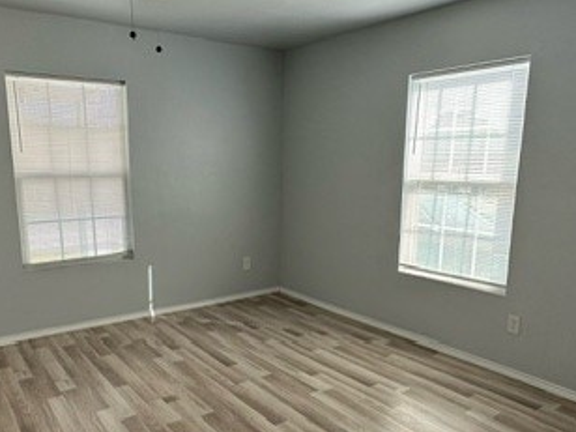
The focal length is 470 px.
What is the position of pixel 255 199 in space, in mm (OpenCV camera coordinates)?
(-372, -140, 5010)

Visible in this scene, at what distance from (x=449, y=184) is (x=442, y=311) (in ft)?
3.18

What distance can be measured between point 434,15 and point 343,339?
2.54m

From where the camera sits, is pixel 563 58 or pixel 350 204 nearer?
pixel 563 58

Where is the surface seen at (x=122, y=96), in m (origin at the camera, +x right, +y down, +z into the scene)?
(-1.43, -0.98, 4.04)

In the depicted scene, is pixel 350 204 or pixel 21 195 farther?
pixel 350 204

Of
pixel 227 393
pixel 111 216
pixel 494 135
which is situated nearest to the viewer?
pixel 227 393

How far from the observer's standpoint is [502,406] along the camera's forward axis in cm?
276

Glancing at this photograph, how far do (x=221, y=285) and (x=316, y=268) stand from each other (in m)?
1.02

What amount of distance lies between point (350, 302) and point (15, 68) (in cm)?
336

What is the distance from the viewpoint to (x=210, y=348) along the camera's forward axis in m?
3.55

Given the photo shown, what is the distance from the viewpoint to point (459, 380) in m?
3.10

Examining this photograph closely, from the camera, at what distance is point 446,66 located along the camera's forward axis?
358cm

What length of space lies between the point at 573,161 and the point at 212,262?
3169 millimetres

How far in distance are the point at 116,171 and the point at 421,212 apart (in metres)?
2.58

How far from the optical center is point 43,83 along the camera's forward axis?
11.9 ft

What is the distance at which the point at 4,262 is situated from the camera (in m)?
3.49

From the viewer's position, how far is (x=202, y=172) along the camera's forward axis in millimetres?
4580

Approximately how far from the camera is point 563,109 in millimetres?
2957

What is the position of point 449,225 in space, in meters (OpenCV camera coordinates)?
(1.20, 0.10, 3.60)

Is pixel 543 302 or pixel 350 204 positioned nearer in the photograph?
pixel 543 302

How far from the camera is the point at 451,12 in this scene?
353cm

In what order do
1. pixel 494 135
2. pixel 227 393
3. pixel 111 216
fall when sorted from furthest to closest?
1. pixel 111 216
2. pixel 494 135
3. pixel 227 393
